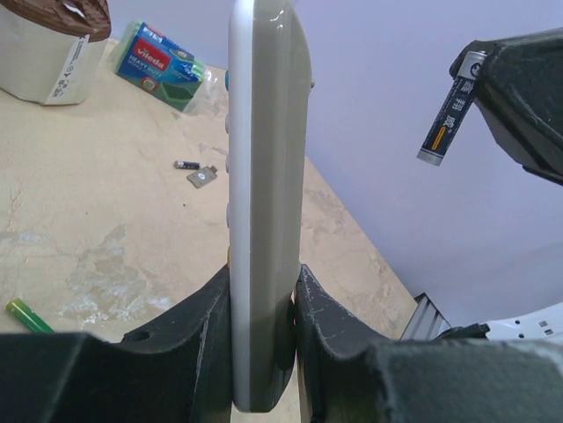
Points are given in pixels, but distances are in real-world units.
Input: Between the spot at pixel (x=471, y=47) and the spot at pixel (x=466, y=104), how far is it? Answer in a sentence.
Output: A string stretched from the spot at pixel (x=466, y=104) to the spot at pixel (x=471, y=47) would measure 0.021 m.
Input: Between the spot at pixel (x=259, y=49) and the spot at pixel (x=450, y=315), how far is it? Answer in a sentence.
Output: A string stretched from the spot at pixel (x=450, y=315) to the spot at pixel (x=259, y=49) would measure 0.808 m.
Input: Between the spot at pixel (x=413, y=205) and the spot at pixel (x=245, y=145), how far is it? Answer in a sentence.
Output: A string stretched from the spot at pixel (x=245, y=145) to the spot at pixel (x=413, y=205) would measure 0.730 m.
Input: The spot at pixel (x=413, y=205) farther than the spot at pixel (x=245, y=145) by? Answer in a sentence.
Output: The distance from the camera to the spot at pixel (x=413, y=205) exceeds that to the spot at pixel (x=245, y=145) by 0.670 m.
